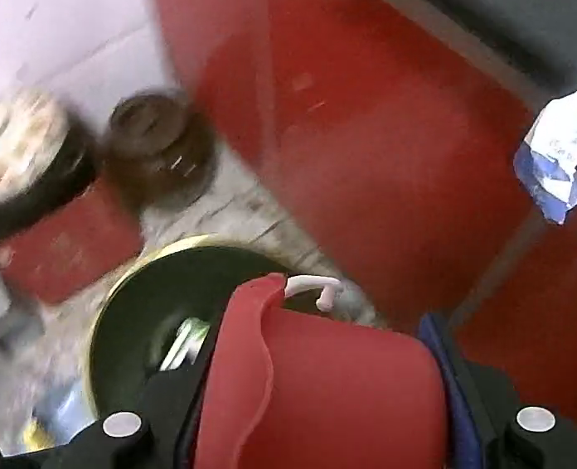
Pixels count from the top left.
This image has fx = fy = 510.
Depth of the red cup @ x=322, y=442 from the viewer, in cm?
7.8
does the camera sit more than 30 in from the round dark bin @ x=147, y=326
no
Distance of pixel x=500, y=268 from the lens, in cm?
47.0
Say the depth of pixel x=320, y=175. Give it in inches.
27.7
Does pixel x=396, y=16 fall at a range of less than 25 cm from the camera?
no
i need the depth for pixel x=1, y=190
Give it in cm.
73.4
